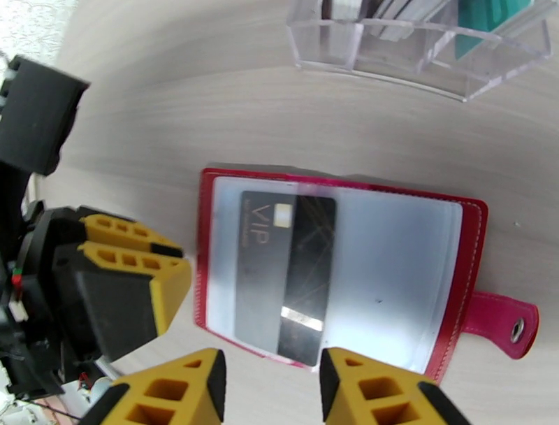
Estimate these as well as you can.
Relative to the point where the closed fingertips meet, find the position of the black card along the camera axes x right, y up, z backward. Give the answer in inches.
0.1, 0.8, -2.2

